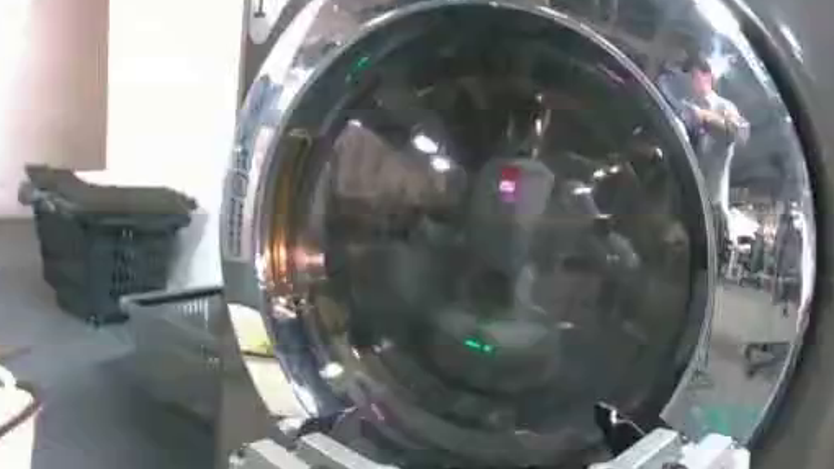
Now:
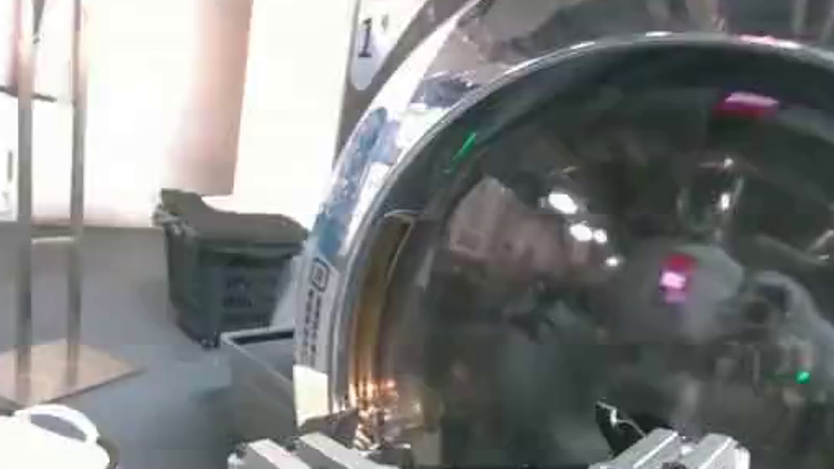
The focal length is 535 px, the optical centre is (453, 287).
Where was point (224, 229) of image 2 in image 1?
[105, 201]
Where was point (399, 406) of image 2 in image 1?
[308, 289]
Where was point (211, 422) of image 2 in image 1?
[115, 387]
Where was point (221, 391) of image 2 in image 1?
[121, 360]
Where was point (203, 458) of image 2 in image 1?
[112, 417]
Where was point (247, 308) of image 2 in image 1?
[136, 281]
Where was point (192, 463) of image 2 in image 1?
[101, 422]
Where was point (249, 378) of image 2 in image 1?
[153, 336]
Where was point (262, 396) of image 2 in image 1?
[168, 351]
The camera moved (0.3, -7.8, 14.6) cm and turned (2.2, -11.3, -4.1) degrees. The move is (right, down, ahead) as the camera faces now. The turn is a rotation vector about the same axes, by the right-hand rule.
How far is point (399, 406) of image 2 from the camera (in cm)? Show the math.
In image 1: (308, 289)
Lens distortion: small
Without the rotation = (308, 289) rotated by (-2.2, 11.3, 4.1) degrees = (416, 303)
Shift in y = 303 - 406 = -103 px
Pixels from centre = 303 - 287 = 16 px
Depth = (focal length * move down - pixels from centre * move ahead) / shift = (535 * (-7.8) - 16 * 14.6) / (-103) = (-4173 - 233.6) / (-103) = -4406.6 / (-103) = 42.8 cm
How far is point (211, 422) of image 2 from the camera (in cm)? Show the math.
In image 1: (115, 387)
Lens distortion: small
Without the rotation = (115, 387) rotated by (-2.2, 11.3, 4.1) degrees = (240, 379)
Shift in y = 379 - 422 = -43 px
Pixels from centre = 379 - 287 = 92 px
Depth = (focal length * move down - pixels from centre * move ahead) / shift = (535 * (-7.8) - 92 * 14.6) / (-43) = (-4173 - 1343.2) / (-43) = -5516.2 / (-43) = 128.3 cm
